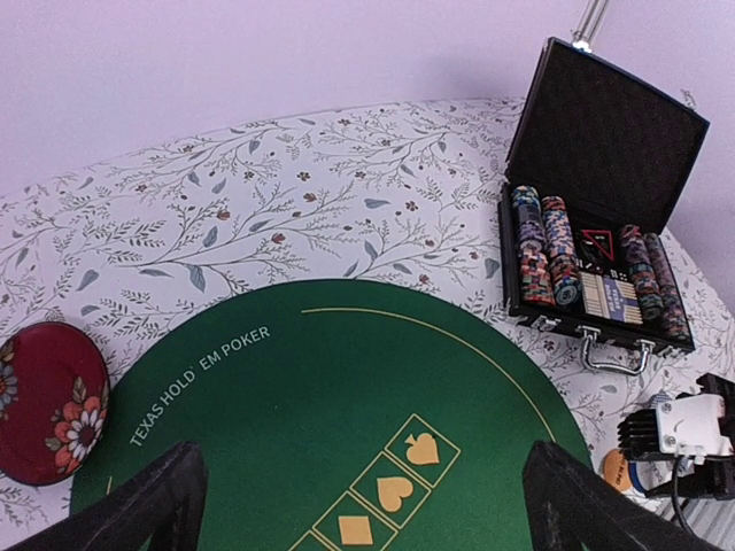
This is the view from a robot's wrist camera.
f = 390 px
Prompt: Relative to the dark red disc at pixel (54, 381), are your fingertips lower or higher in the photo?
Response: Lower

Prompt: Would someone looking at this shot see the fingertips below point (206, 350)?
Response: Yes

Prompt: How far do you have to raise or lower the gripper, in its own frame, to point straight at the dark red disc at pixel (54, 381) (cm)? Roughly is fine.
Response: Down by 12 cm

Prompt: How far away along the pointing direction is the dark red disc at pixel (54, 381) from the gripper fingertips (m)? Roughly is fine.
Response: 0.14 m

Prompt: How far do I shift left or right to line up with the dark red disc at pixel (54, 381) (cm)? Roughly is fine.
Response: Left by 29 cm

